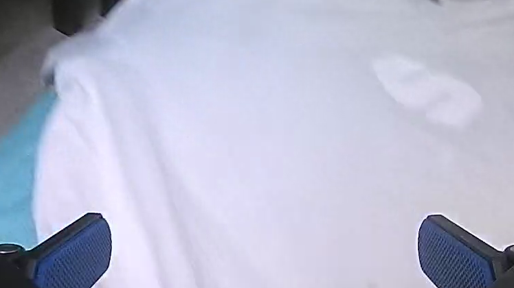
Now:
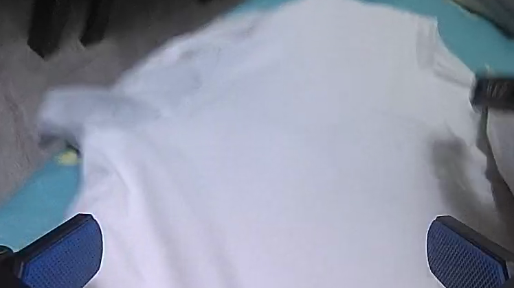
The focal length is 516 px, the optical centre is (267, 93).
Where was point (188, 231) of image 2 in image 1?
[132, 114]
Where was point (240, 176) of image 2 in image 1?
[174, 72]
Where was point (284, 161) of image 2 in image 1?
[211, 57]
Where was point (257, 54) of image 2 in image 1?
out of view
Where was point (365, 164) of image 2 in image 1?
[285, 50]
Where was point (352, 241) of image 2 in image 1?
[266, 107]
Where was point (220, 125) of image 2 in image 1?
[161, 40]
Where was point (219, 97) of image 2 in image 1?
[162, 21]
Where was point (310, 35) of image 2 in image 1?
out of view
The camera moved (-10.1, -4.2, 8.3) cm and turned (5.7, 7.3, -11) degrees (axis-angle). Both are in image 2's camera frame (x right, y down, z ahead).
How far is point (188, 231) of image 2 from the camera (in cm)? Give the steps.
In image 1: (132, 114)
Lens distortion: small
Corrected for the turn = (132, 114) rotated by (-5.7, -7.3, 11) degrees = (51, 133)
Parallax in x = 51 - 188 = -137 px
Pixels from centre = 51 - 267 = -216 px
Depth = (focal length * move right - pixels from centre * move ahead) / parallax = (516 * (-10.1) - (-216) * 8.3) / (-137) = (-5211.6 - (-1792.8)) / (-137) = -3418.8 / (-137) = 25.0 cm
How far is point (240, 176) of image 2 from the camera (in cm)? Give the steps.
In image 1: (174, 72)
Lens distortion: small
Corrected for the turn = (174, 72) rotated by (-5.7, -7.3, 11) degrees = (106, 99)
Parallax in x = 106 - 240 = -134 px
Pixels from centre = 106 - 267 = -161 px
Depth = (focal length * move right - pixels from centre * move ahead) / parallax = (516 * (-10.1) - (-161) * 8.3) / (-134) = (-5211.6 - (-1336.3)) / (-134) = -3875.3 / (-134) = 28.9 cm
